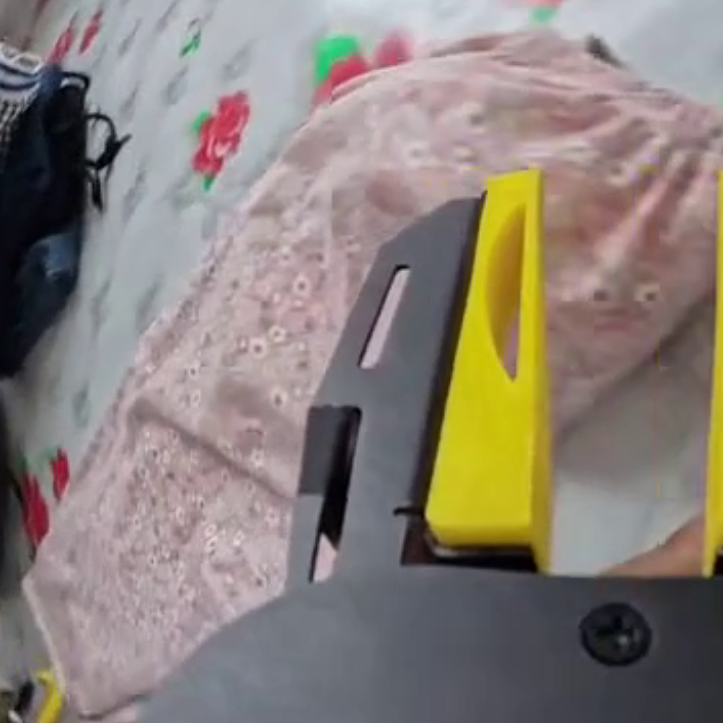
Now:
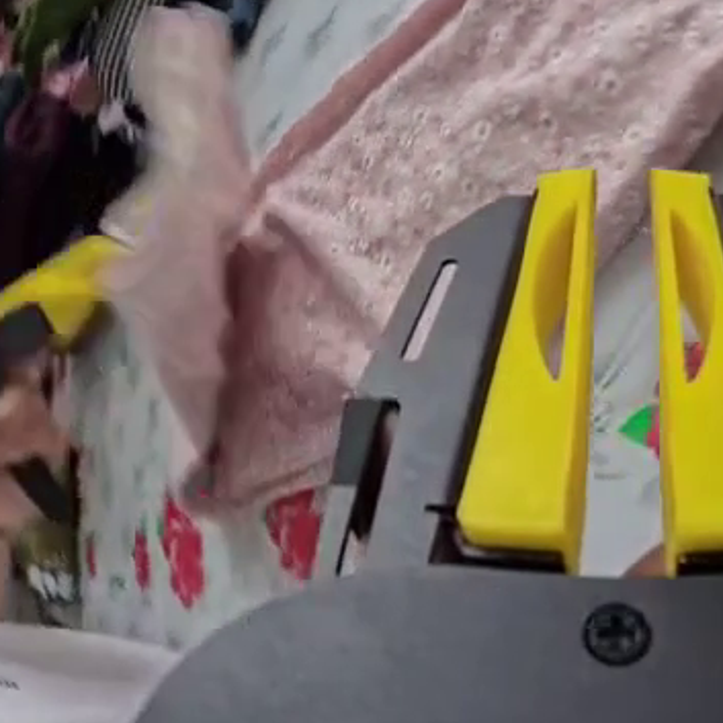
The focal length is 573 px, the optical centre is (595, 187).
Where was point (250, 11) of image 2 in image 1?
[69, 256]
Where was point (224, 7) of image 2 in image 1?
[40, 254]
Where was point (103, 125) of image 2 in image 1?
out of view
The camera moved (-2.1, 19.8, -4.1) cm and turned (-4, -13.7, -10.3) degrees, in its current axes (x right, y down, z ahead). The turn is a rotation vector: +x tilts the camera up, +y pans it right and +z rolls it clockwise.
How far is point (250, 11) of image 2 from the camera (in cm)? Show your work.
Match in image 1: (69, 256)
Lens distortion: too large to triangulate
Depth ≈ 75.9 cm
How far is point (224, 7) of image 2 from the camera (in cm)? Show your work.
Match in image 1: (40, 254)
Lens distortion: too large to triangulate
Depth ≈ 75.0 cm
